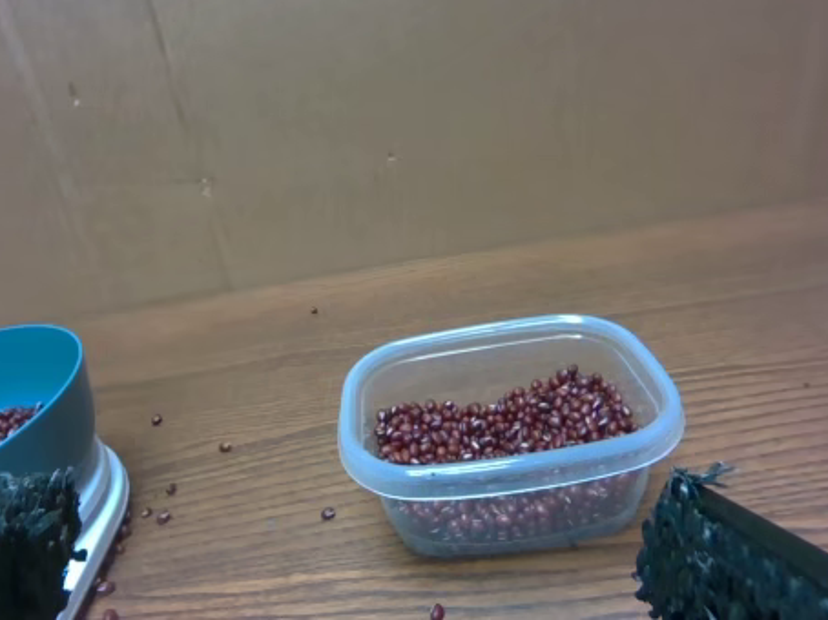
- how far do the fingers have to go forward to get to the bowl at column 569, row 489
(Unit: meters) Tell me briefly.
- Roughly 0.130 meters.
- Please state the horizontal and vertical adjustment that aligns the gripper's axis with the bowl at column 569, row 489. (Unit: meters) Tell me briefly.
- Go 0.088 meters right and 0.118 meters down.
